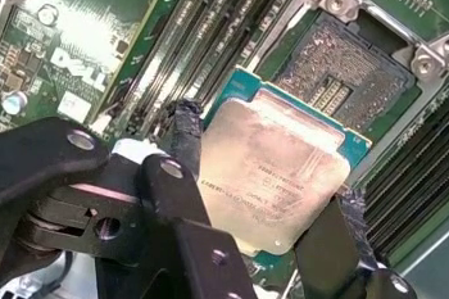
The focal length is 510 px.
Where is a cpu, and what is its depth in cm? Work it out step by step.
Pixel: (276, 166)
Endpoints: (202, 130), (323, 206)
Apparent size = sqrt((323 - 202)**2 + (206 - 130)**2) = 143 px
True size ~ 4.2 cm
Depth = focal length * true size / apparent size = 510 * 4.2 / 143 = 15.0 cm
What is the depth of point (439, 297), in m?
0.24
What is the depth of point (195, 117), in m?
0.14
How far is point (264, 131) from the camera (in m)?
0.14
